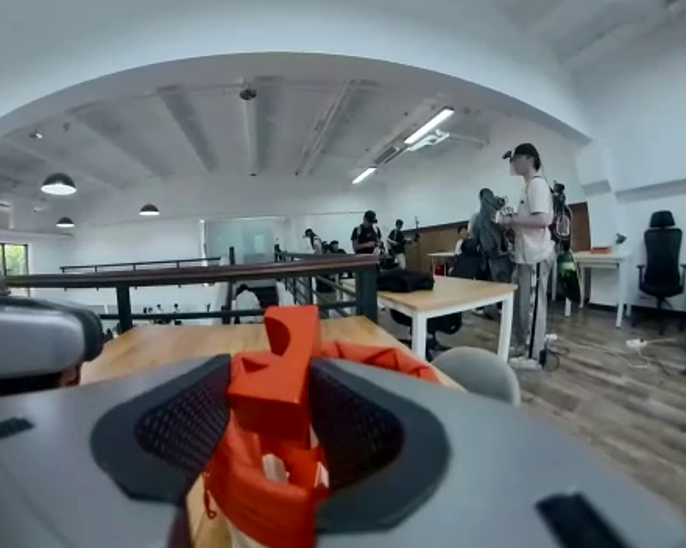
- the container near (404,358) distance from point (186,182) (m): 6.7
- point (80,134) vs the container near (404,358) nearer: container near (404,358)
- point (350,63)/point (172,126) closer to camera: point (350,63)
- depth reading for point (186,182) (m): 4.9
